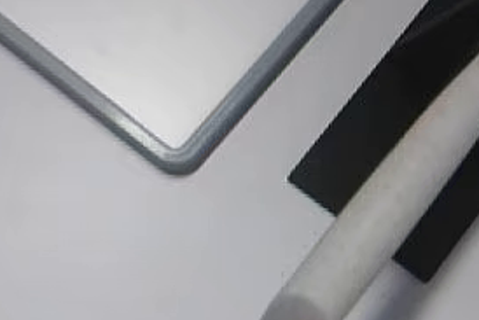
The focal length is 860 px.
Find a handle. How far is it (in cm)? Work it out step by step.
Pixel: (395, 196)
Edge pixels: (378, 169), (428, 207)
Apparent size = √((428 − 378)² + (207 − 169)²) = 63 px
Actual size ≈ 1.8 cm
Depth = focal length × actual size ÷ apparent size = 860 × 1.8 ÷ 63 = 24.6 cm
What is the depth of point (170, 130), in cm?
37.4
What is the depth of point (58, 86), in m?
0.377
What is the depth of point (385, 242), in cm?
23.2
